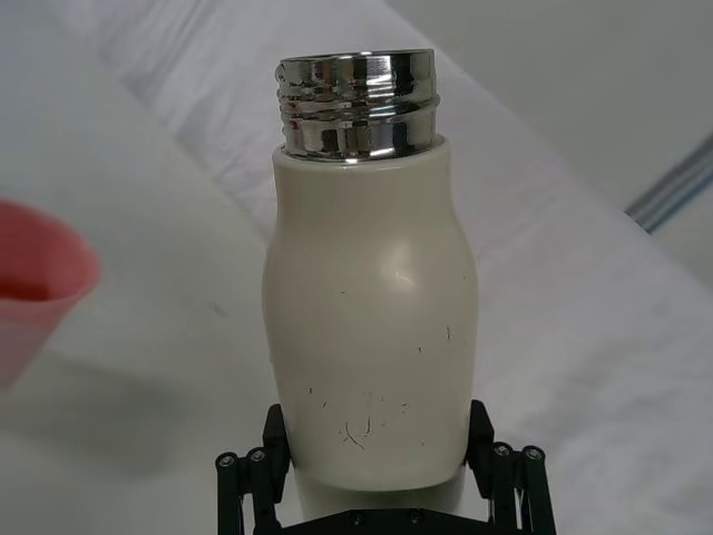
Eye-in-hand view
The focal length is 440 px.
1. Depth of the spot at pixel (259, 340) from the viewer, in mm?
407 mm
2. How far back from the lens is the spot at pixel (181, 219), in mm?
467 mm
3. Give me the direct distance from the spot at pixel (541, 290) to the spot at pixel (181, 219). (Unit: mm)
413 mm
